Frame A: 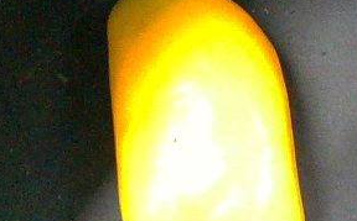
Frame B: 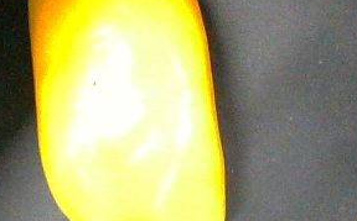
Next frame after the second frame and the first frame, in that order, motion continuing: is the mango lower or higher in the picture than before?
Lower.

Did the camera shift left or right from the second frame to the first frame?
Left.

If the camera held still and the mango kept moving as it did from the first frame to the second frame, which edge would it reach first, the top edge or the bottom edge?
The top edge.

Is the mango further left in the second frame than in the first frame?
Yes.

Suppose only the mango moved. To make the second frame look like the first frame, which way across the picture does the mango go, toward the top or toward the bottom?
Toward the bottom.

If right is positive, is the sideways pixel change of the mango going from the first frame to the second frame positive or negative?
Negative.

